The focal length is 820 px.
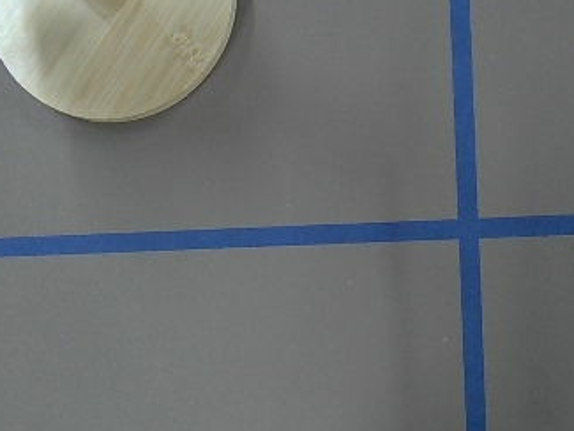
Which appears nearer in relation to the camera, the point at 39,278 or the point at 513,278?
the point at 513,278

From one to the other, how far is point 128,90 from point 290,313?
137 mm

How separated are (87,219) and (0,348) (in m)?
0.080

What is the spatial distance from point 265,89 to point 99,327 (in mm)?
147

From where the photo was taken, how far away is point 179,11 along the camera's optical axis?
41.8cm

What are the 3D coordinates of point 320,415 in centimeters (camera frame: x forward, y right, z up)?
(40.3, 1.7, -10.0)

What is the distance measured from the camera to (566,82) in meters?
0.399

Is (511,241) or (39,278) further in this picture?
(39,278)

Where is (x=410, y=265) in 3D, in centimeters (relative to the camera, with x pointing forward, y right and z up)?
(40.3, 6.1, -2.5)

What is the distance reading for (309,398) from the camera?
0.404 meters

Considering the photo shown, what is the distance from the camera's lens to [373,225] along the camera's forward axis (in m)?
0.407

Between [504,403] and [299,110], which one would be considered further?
[299,110]

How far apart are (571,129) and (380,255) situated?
112mm

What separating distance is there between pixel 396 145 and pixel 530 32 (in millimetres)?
86

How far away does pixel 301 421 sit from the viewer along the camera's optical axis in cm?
40.4

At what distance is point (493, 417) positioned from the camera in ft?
1.281

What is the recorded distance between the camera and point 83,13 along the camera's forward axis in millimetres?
425

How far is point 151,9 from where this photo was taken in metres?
0.420

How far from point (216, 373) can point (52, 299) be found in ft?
0.305

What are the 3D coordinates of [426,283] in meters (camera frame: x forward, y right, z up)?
(0.401, 0.069, -0.034)

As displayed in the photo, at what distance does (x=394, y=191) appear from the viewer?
40.7 centimetres
